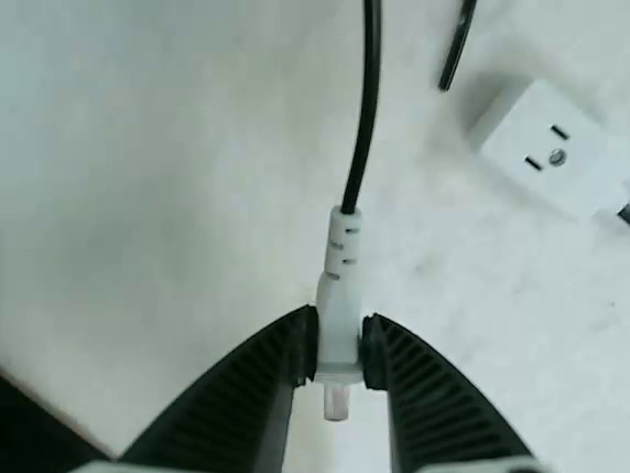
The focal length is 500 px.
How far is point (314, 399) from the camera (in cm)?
21.5
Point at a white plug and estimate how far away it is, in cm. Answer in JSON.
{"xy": [534, 135], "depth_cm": 15.9}
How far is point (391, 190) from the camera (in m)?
0.185
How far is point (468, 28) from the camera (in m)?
0.164
